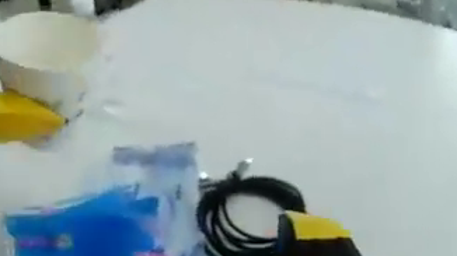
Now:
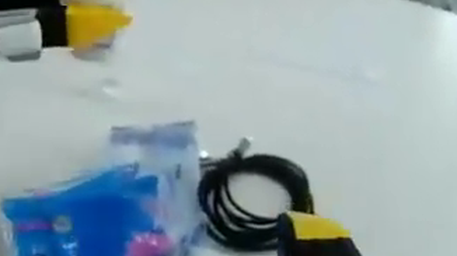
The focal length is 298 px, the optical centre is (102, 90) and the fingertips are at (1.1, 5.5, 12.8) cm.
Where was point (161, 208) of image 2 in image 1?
[161, 228]
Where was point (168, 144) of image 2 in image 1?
[169, 165]
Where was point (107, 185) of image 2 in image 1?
[108, 205]
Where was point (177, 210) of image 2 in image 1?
[176, 229]
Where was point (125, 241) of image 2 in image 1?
out of view
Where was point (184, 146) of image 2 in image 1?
[184, 167]
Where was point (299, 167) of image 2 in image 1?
[296, 189]
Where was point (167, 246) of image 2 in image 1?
out of view
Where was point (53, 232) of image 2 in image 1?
[55, 249]
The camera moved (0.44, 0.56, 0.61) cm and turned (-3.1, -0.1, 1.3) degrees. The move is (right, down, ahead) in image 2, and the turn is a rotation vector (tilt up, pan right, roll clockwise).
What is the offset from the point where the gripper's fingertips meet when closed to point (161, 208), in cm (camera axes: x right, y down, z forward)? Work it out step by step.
Match in image 1: (161, 228)
Lens distortion: too large to triangulate
Depth ≈ 21.4 cm
Right of the camera ≈ 4.5 cm
Down from the camera ≈ 9.2 cm
From the fingertips = (right, down, depth) - fingertips = (4.5, 9.2, 21.4) - (1.1, 5.5, 12.8) = (3.4, 3.7, 8.6) cm
Between the fingers? no
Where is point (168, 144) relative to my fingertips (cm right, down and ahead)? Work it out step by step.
Match in image 1: (169, 165)
Lens distortion: small
With the camera's turn undone = (169, 165) rotated by (3.1, 0.1, -1.3) degrees = (170, 147)
Disparity in y = 147 - 144 = 3 px, too small to triangulate
Depth ≈ 30.7 cm
Right of the camera ≈ 7.0 cm
Down from the camera ≈ 5.8 cm
From the fingertips = (right, down, depth) - fingertips = (7.0, 5.8, 30.7) - (1.1, 5.5, 12.8) = (5.9, 0.3, 17.9) cm
Between the fingers? no
